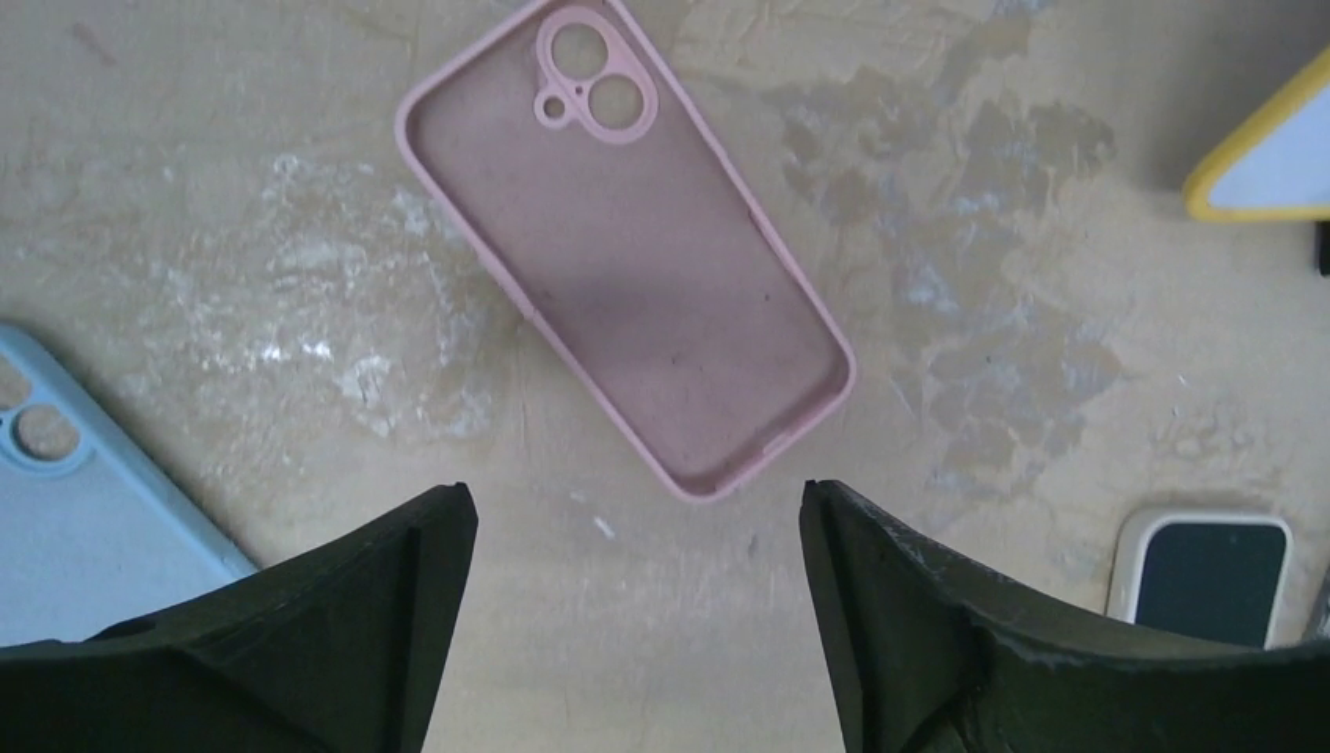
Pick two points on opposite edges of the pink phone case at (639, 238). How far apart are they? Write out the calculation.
Actual size ≈ 8.0 cm
Endpoints: (532, 320), (735, 167)
Apparent size = √((735 - 532)² + (320 - 167)²) = 254 px
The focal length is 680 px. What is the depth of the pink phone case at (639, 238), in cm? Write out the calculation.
Depth = focal length × actual size / apparent size = 680 × 8.0 / 254 = 21.4 cm
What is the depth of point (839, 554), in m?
0.12
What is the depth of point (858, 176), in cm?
22.4
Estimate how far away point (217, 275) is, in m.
0.19
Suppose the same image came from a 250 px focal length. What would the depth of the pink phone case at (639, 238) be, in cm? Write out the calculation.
Depth = focal length × actual size / apparent size = 250 × 8.0 / 254 = 7.9 cm
